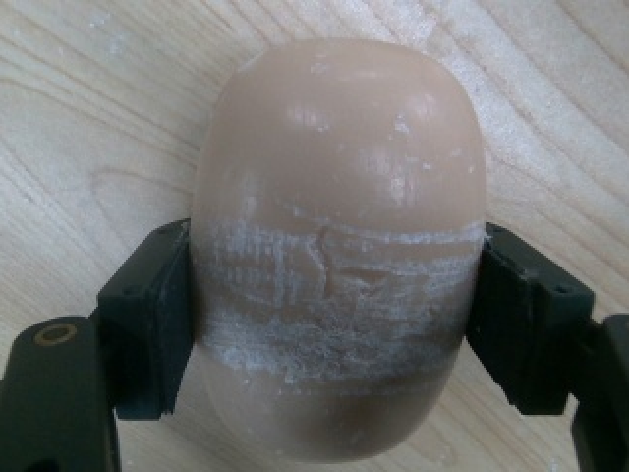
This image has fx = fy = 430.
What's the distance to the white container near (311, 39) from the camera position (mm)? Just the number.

no white container in view

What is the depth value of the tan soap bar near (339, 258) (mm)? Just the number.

70

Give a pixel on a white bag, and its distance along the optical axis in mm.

not visible

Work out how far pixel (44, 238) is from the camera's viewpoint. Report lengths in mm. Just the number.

99

